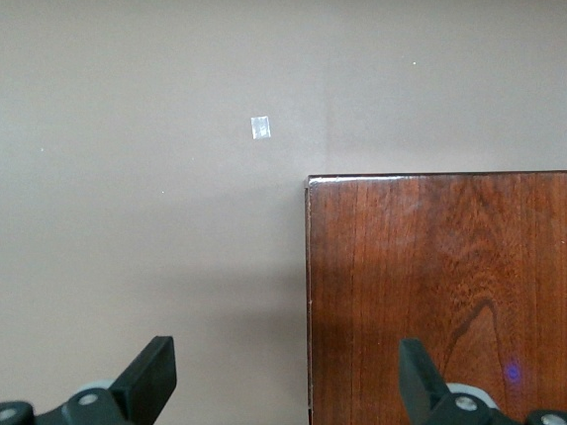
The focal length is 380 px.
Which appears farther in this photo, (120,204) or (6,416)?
(120,204)

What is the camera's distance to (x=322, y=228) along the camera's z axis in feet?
1.095

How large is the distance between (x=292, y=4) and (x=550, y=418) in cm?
55.4

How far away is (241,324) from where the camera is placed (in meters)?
0.558

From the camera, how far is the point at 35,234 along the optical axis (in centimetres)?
55.8

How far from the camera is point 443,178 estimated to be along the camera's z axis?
0.330 metres

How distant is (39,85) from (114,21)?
140 millimetres

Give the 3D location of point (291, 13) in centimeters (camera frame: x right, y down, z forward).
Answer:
(1.1, -27.3, 53.1)

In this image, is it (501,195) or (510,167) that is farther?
(510,167)

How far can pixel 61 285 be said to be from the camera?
56.1 centimetres

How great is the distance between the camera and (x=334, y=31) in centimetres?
53.1

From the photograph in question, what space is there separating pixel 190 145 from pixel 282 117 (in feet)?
0.445

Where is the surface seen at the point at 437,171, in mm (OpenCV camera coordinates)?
(217, -58, 539)

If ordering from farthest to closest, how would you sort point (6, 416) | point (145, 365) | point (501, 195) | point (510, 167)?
point (510, 167), point (501, 195), point (145, 365), point (6, 416)

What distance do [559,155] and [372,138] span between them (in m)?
0.263

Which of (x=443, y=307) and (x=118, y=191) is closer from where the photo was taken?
(x=443, y=307)

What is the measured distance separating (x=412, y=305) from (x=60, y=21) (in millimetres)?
585

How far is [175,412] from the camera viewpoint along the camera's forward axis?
56.8 centimetres

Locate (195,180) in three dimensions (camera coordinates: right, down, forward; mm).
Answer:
(-125, -45, 547)

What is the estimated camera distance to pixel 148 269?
21.89 inches

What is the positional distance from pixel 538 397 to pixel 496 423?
0.319 metres

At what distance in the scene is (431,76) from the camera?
0.532 m

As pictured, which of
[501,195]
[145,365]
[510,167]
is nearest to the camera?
[145,365]
